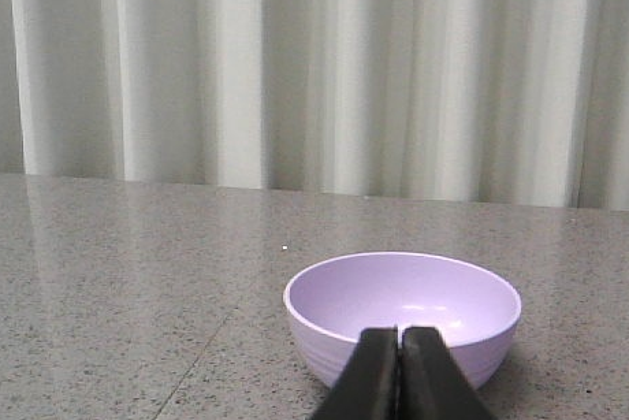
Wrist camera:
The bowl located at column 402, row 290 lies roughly 12 inches from the fingertips.
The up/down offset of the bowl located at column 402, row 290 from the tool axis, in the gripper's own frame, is 5 inches down.
